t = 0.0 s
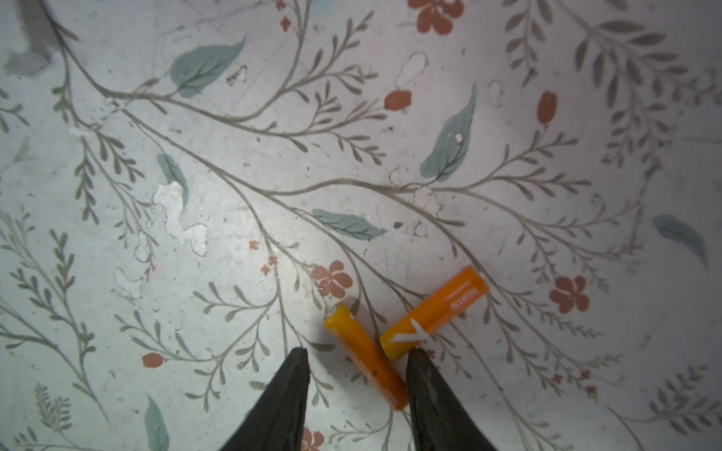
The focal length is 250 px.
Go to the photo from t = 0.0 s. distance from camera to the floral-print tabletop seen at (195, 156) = 0.098m
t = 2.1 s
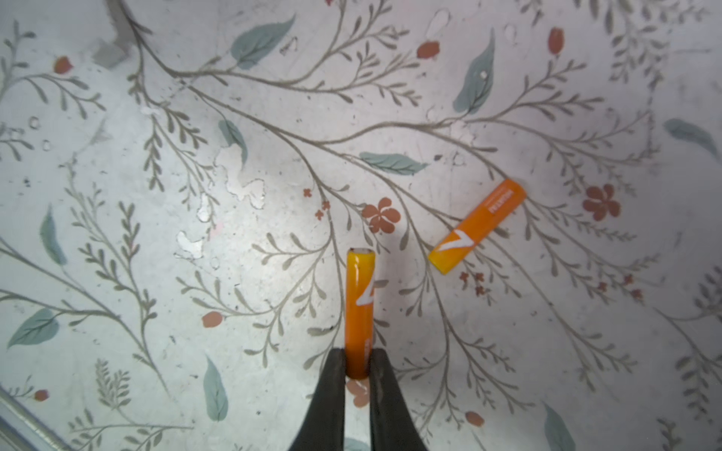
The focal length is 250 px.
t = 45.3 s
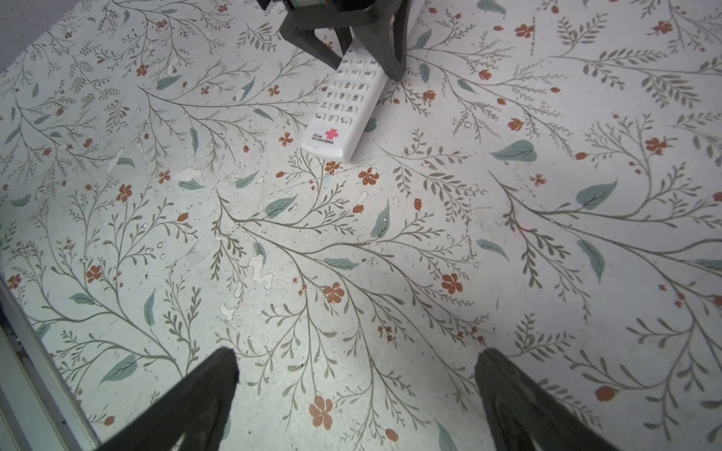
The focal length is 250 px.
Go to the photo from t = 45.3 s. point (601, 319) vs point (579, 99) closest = point (601, 319)
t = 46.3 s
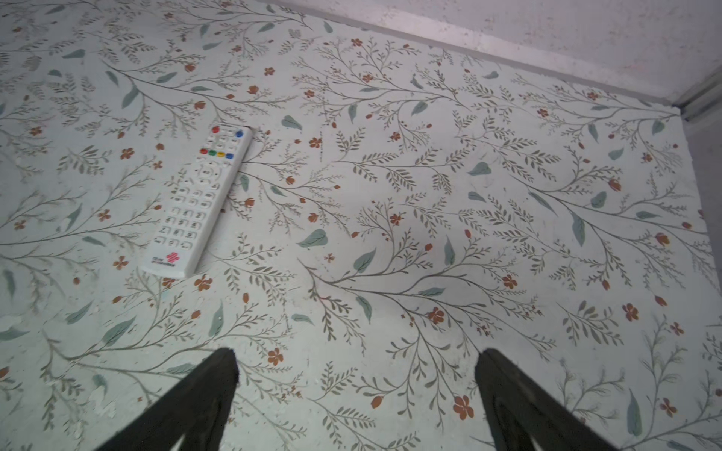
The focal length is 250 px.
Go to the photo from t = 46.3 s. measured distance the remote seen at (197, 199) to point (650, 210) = 0.543m
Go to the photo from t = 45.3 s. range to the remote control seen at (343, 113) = 0.215m
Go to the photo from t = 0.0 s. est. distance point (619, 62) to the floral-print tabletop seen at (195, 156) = 0.150m
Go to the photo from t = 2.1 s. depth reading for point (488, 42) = 0.102m
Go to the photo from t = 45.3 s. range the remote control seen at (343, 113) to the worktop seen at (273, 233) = 0.114m
